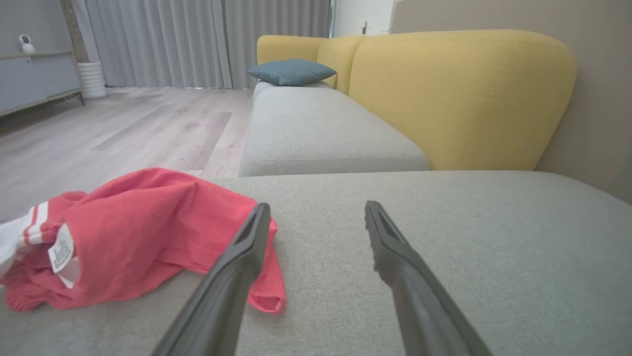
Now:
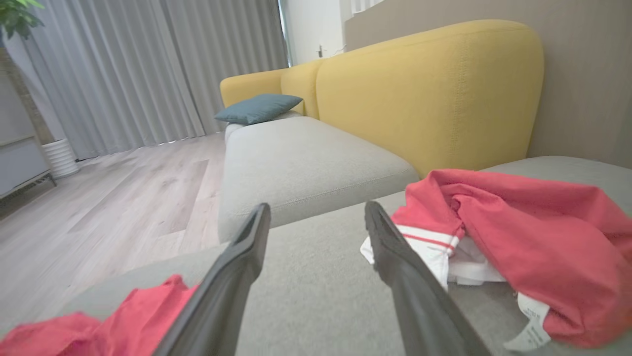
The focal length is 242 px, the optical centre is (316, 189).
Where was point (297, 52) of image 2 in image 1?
[341, 24]
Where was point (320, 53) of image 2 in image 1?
[364, 30]
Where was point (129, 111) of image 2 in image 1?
[163, 47]
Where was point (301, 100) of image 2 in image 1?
[335, 72]
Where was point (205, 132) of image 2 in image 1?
[233, 86]
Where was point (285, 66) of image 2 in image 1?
[325, 35]
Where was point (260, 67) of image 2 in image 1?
[300, 32]
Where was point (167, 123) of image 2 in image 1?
[197, 68]
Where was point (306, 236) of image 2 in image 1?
[320, 183]
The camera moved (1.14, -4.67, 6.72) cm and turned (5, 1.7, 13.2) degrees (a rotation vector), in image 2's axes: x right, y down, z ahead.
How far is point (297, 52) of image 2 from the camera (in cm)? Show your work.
In image 1: (341, 24)
Lens distortion: small
Corrected for the turn = (341, 24) rotated by (-5, -1.7, -13.2) degrees = (299, 53)
Parallax in x = 299 - 297 = 2 px, too small to triangulate
Depth by eye: about 280.1 cm
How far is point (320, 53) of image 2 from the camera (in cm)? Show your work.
In image 1: (364, 30)
Lens distortion: small
Corrected for the turn = (364, 30) rotated by (-5, -1.7, -13.2) degrees = (321, 54)
Parallax in x = 321 - 320 = 1 px, too small to triangulate
Depth by eye: about 216.0 cm
